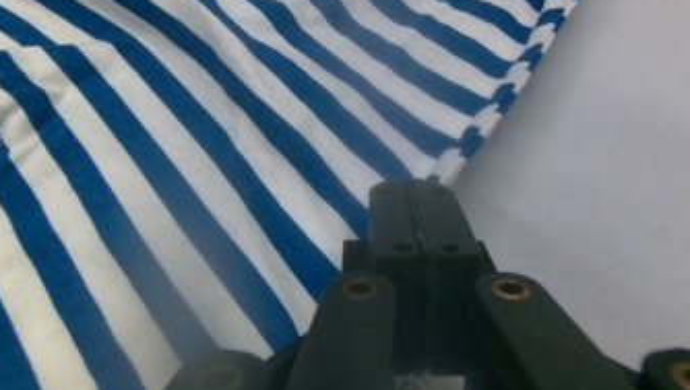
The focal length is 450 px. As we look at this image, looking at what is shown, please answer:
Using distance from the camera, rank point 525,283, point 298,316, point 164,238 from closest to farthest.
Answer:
point 525,283 < point 298,316 < point 164,238

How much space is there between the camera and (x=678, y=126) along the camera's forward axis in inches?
5.07

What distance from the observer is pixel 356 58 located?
0.521 ft

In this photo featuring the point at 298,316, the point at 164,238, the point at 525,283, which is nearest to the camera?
the point at 525,283

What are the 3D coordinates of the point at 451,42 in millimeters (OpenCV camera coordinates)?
(37, -54, 155)

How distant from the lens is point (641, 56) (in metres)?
0.142

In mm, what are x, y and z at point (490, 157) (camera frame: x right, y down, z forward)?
(43, -11, 131)

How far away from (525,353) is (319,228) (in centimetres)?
6.9

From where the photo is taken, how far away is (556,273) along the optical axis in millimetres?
114

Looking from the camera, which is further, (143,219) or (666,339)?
(143,219)

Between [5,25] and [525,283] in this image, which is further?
[5,25]

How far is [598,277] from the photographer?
11.2cm

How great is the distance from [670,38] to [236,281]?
0.161 m

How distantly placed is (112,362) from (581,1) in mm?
188

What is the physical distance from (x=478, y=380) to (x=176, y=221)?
9.7 cm

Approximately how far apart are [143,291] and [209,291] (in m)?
0.018

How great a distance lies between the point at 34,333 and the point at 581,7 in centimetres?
19.9

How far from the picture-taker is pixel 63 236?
13.4 centimetres

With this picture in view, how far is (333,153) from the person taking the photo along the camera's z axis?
13.3 cm

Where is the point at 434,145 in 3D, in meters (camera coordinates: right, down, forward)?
(0.026, -0.014, 0.128)

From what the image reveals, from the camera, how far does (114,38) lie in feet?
0.547

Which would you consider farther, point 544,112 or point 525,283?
point 544,112

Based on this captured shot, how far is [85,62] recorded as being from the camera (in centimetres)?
16.1
